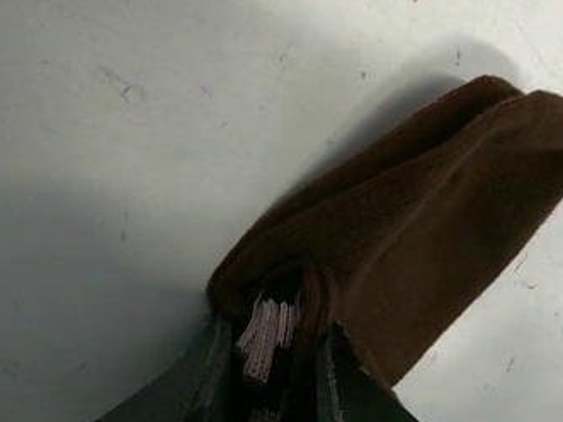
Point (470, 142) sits 151 millimetres from the camera.
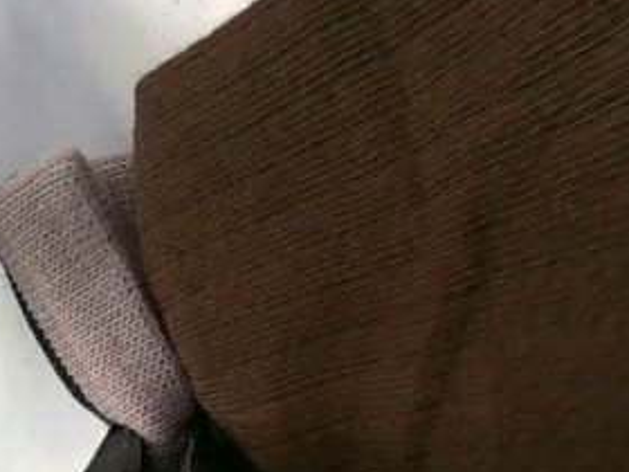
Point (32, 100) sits 189 millimetres from the camera.
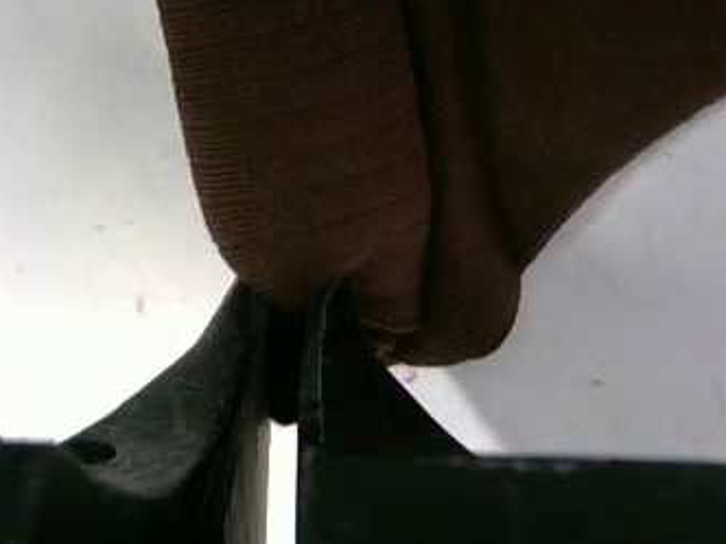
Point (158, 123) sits 173 millimetres from the camera.
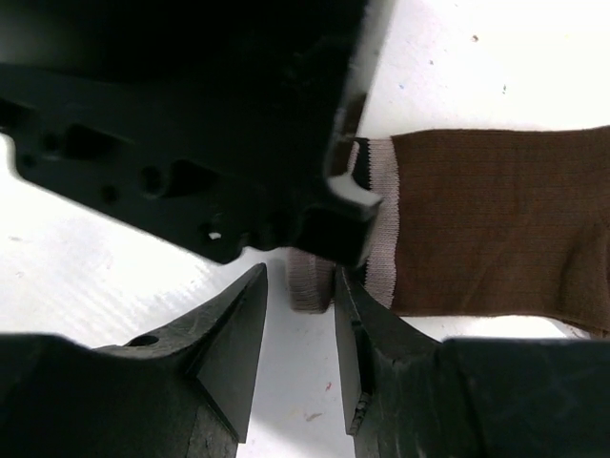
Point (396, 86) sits 161 millimetres from the camera.
